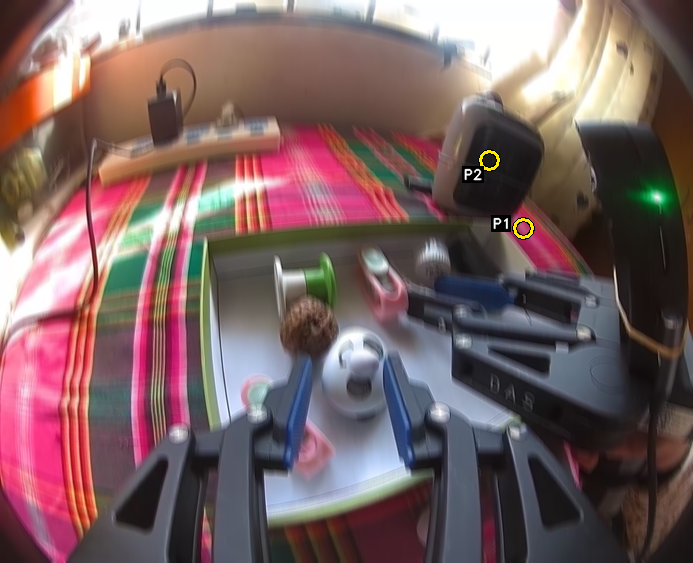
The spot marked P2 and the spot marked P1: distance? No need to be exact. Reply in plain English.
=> Going straight from the spot marked P2 to the spot marked P1 covers 15 centimetres.
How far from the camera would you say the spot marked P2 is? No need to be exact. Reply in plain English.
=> Measured from the camera, the spot marked P2 is 21 centimetres away.
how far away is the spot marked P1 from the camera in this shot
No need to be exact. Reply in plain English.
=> The photo places the spot marked P1 at a depth of 31 centimetres.
